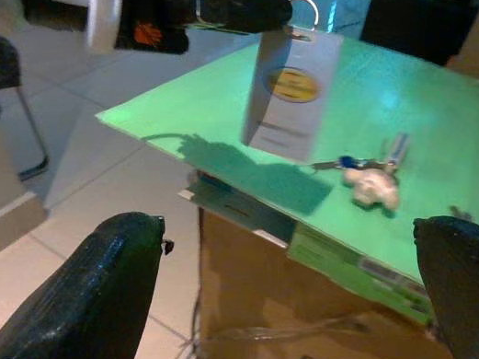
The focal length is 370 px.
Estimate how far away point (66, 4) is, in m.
0.148
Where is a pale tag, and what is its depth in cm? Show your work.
Location: (296, 58)
Edges: (272, 153), (304, 30)
Span in the image = √((304 - 272)² + (153 - 30)²) = 127 px
Actual span ≈ 8.2 cm
Distance from the camera = focal length · actual span / span in the image = 370 · 8.2 / 127 = 23.9 cm
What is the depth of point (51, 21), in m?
0.152
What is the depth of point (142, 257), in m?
0.085
